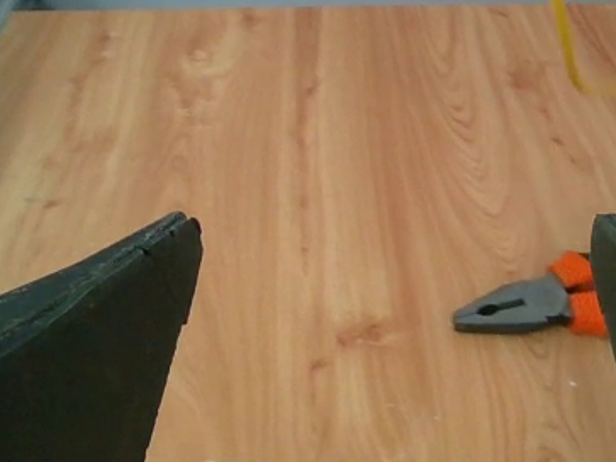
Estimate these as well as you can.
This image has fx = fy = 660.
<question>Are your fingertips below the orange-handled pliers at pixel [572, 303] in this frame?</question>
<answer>No.</answer>
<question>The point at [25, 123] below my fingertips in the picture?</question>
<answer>No.</answer>
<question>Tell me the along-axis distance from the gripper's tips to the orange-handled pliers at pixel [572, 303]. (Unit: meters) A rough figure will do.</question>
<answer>Roughly 0.09 meters.</answer>
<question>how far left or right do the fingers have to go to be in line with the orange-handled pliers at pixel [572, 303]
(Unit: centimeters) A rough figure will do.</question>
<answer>Looks like 11 centimeters to the right.</answer>
